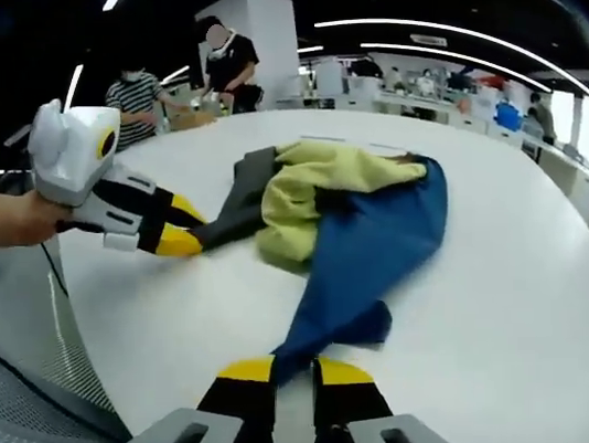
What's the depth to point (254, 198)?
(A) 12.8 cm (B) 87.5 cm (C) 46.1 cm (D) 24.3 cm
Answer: D
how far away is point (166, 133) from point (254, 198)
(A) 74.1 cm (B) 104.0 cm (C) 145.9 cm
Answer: C
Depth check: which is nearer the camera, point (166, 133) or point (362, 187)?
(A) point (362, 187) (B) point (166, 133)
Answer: A
